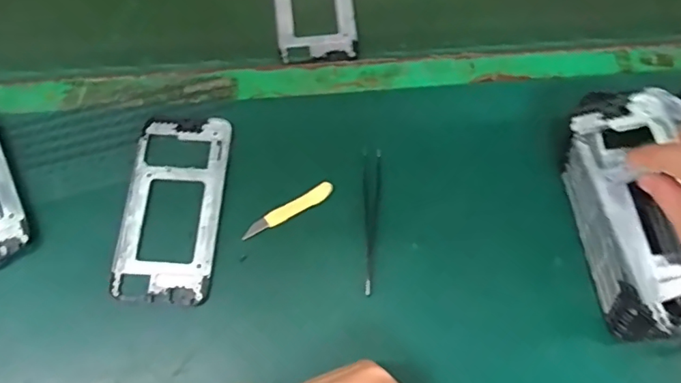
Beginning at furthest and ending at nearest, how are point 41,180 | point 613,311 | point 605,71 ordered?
point 605,71, point 41,180, point 613,311

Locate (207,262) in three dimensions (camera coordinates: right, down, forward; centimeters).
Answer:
(-10.4, 5.5, 39.8)

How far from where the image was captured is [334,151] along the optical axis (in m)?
0.425

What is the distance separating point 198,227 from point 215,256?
0.089 ft

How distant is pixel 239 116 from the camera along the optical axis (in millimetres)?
447

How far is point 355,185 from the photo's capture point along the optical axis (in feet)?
1.393

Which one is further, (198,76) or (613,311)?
(198,76)

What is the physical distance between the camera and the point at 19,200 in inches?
15.92

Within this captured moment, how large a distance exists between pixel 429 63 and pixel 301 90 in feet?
0.398

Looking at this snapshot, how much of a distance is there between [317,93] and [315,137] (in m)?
0.050

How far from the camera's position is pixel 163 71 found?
469 mm

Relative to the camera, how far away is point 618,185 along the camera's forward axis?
0.345m

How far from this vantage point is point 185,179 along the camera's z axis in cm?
42.3

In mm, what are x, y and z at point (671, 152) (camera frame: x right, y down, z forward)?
(197, -23, 304)

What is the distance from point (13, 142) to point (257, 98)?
208 mm

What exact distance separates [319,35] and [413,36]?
93 mm

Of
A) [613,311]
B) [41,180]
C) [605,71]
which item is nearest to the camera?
[613,311]

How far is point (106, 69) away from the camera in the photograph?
18.53 inches

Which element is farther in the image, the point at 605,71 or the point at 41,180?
the point at 605,71

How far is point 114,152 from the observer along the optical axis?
0.432m

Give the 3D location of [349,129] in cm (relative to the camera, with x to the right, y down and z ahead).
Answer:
(0.8, -5.3, 43.0)

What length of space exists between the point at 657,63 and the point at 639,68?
0.020 m

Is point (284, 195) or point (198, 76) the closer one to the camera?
point (284, 195)
